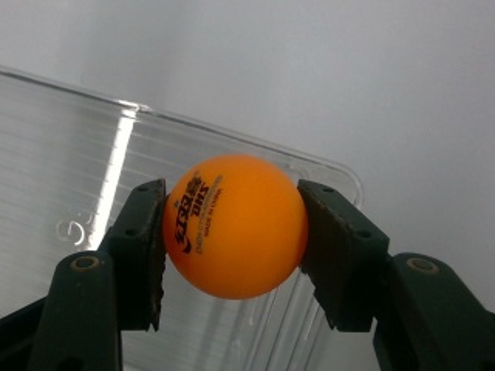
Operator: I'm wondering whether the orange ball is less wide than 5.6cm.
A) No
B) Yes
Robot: B) Yes
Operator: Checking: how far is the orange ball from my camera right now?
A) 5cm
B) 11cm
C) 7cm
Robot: C) 7cm
